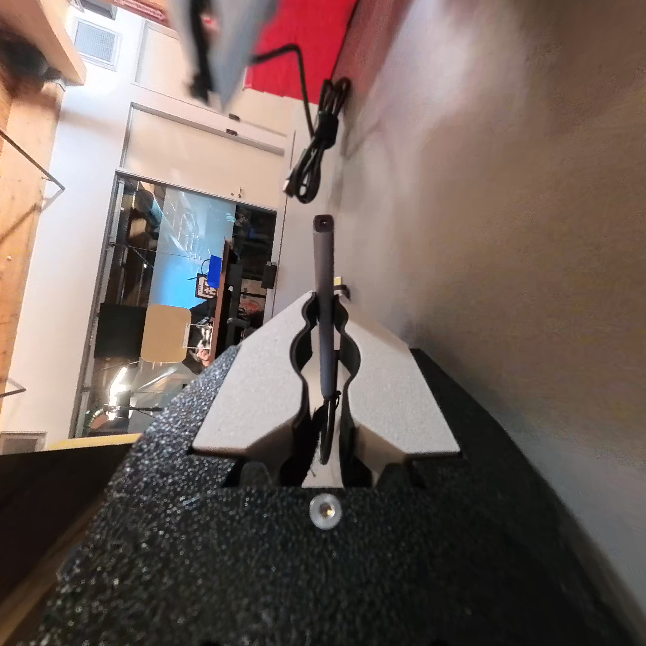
[INFO] the grey table @ <507, 244> depth (from camera): 86 millimetres
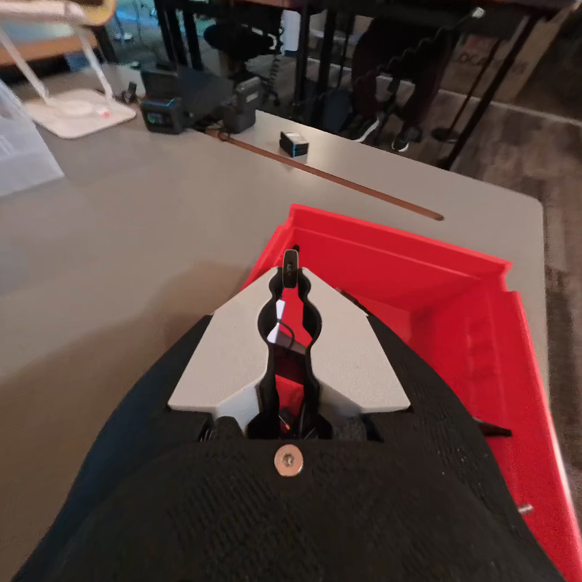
[INFO] the red bin @ <441, 277> depth (from camera): 250 millimetres
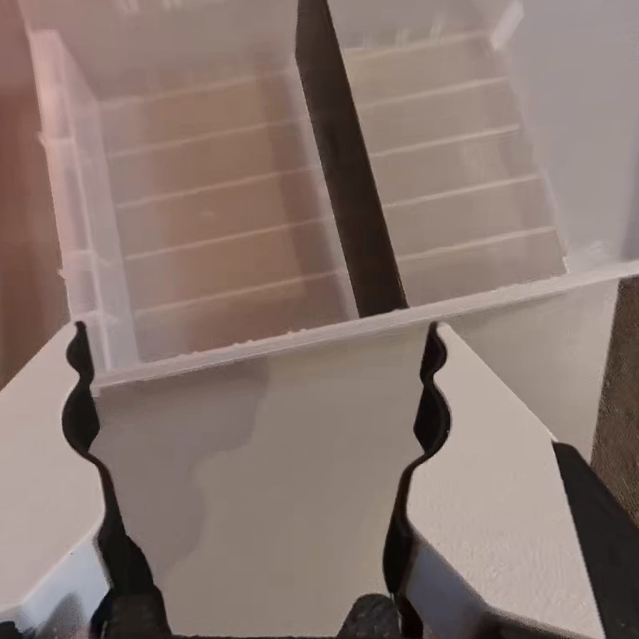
[INFO] the point at <621, 226> depth (from camera): 299 millimetres
